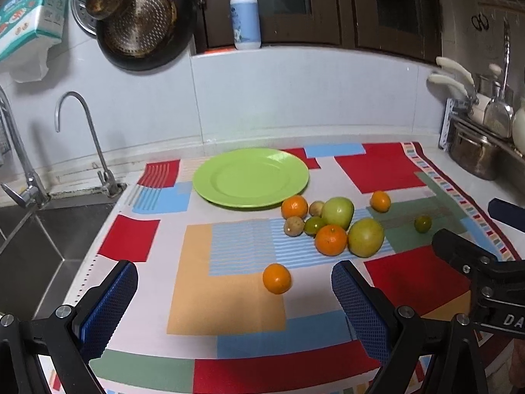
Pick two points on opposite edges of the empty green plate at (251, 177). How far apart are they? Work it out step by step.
Real size ≈ 21.9 cm
Edge pixels: (192, 178), (309, 178)
Size in the image = 309 − 192 = 117 px
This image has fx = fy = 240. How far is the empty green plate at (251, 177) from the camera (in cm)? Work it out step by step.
Distance = focal length × real size ÷ size in the image = 240 × 21.9 ÷ 117 = 44.9 cm
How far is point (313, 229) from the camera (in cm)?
30.2
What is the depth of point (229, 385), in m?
0.162
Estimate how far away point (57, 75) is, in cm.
41.6
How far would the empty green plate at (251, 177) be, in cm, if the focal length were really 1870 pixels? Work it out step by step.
Distance = focal length × real size ÷ size in the image = 1870 × 21.9 ÷ 117 = 350.0 cm
